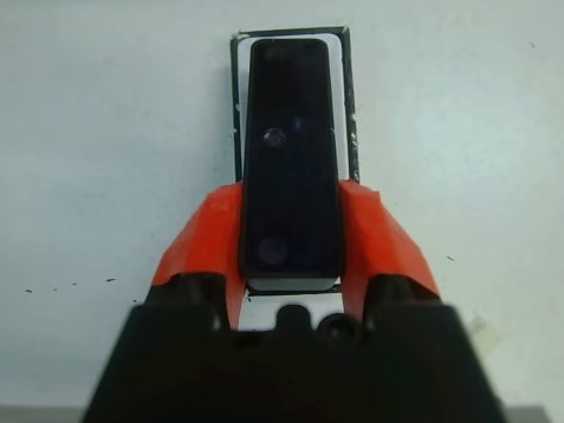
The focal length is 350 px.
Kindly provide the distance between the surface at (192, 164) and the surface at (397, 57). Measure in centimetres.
About 10.8 centimetres, straight-line.

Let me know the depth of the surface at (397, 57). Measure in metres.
Its depth is about 0.167 metres.

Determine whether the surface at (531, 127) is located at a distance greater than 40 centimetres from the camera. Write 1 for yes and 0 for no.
0

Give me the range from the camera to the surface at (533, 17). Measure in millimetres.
Depth: 169 millimetres.

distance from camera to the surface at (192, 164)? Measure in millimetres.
That's 161 millimetres.

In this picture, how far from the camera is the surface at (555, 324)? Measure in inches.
Its depth is about 6.1 inches.

